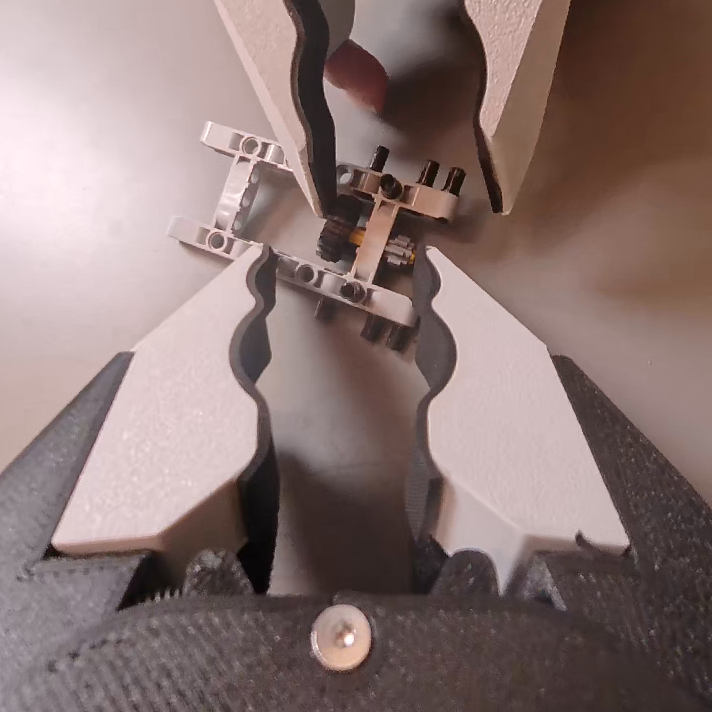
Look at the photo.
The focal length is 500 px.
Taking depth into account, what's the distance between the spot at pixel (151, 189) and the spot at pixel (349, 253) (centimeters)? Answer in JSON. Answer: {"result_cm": 7.8}
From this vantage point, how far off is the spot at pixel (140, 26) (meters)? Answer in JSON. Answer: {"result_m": 0.185}
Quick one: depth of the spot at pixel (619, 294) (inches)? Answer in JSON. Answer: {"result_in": 5.8}
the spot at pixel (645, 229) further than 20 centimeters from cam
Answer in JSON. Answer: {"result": false}
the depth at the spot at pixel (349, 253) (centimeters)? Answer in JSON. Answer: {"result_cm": 15.5}
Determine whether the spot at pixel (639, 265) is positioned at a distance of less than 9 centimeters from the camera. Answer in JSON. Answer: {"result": false}
